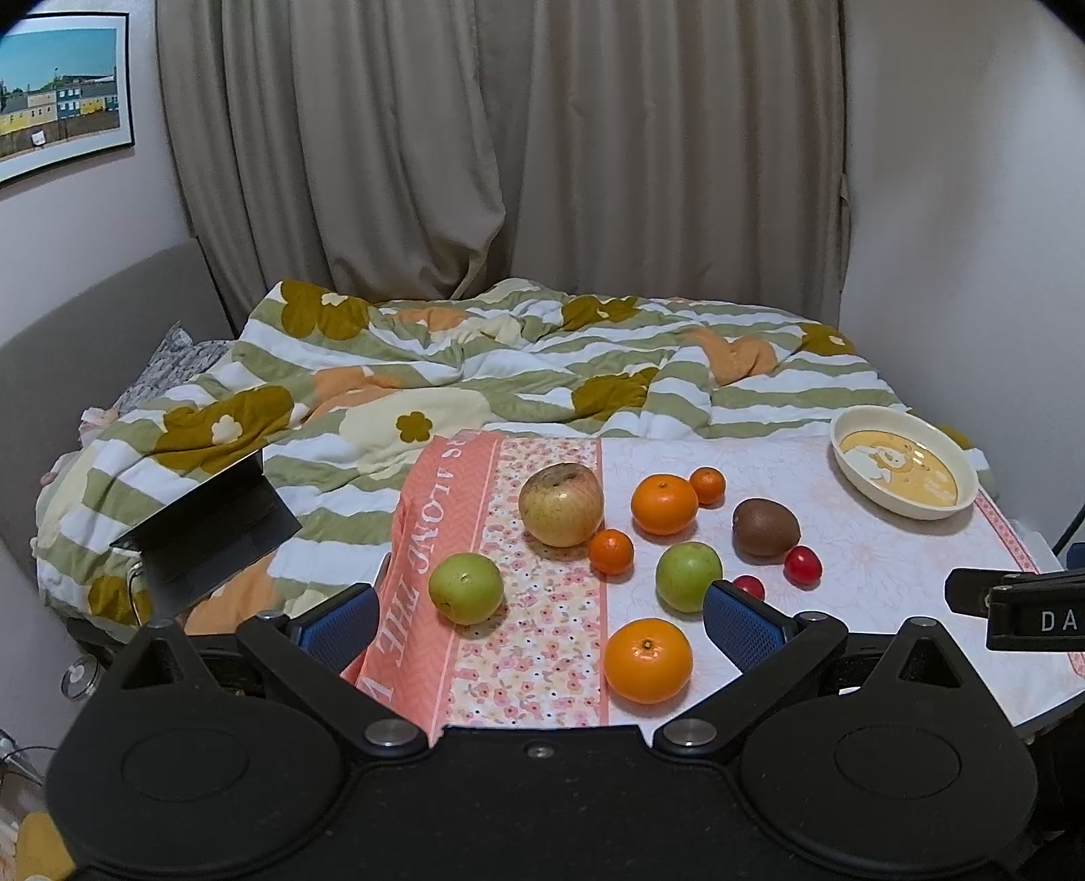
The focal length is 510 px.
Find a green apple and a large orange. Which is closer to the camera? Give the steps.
Green apple: pixel (687, 567), depth: about 35.7 cm
Large orange: pixel (649, 656), depth: about 29.6 cm
Depths: 29.6 < 35.7
Closer: large orange
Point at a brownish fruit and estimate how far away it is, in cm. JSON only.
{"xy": [766, 530], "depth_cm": 39.2}
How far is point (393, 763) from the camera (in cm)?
5.6
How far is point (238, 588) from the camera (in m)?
0.654
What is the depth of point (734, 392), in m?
1.011
